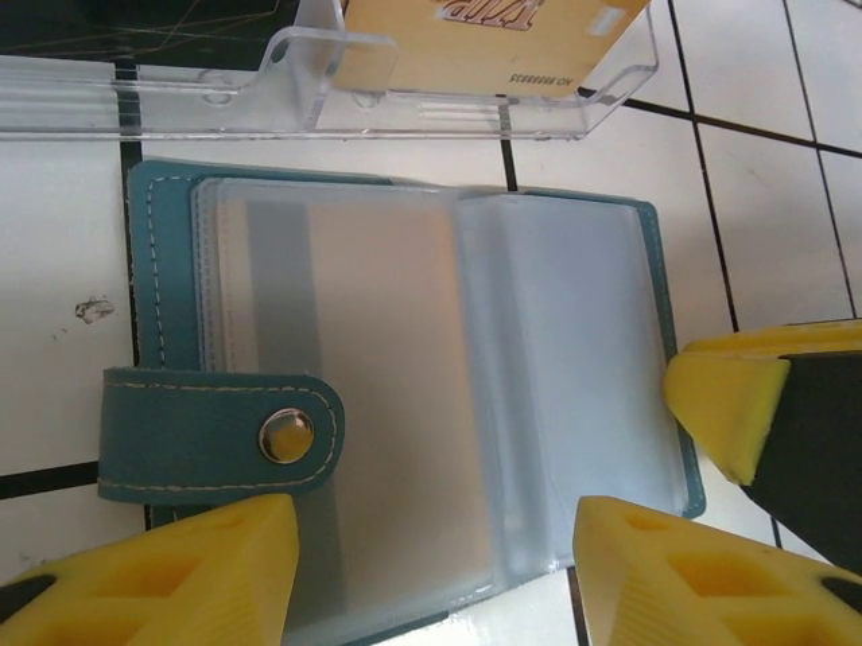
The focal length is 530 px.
1. Sweeping your eyes right to left across the picture, which one do you see second, the round metal snap or the tan card seen at (472, 41)?
a) the tan card
b) the round metal snap
b) the round metal snap
2. Would a block dropped immediately to the image-right of the tan card seen at (472, 41) crowd the space between the tan card seen at (472, 41) and the round metal snap?
a) yes
b) no
b) no
